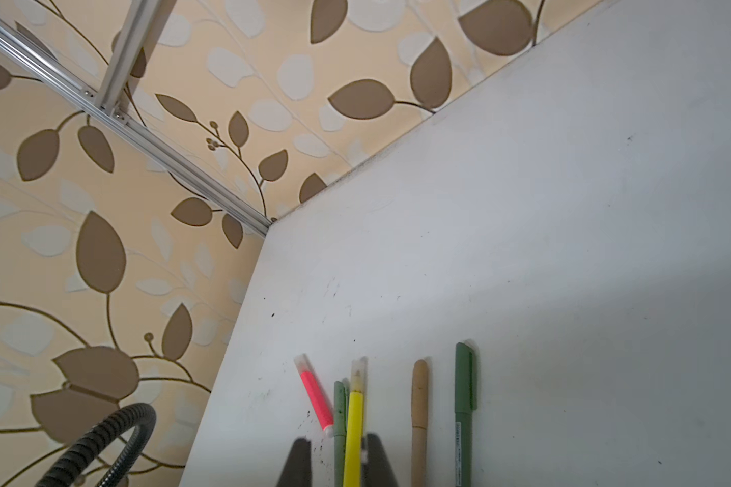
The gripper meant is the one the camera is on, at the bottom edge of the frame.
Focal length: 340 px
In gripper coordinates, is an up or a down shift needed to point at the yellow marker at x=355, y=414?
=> It's down.
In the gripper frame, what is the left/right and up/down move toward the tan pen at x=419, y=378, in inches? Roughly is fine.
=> Go 3 inches right and 6 inches down.
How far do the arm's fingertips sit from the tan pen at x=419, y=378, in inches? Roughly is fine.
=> Around 10 inches to the tan pen at x=419, y=378.
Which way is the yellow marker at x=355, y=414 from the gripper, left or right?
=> Going by the photo, right.
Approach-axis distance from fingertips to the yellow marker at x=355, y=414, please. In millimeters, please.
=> Something like 201 millimeters.
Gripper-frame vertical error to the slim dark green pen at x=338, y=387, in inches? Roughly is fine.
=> It's 9 inches down.
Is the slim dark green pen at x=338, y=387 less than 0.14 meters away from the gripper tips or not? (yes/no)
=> No
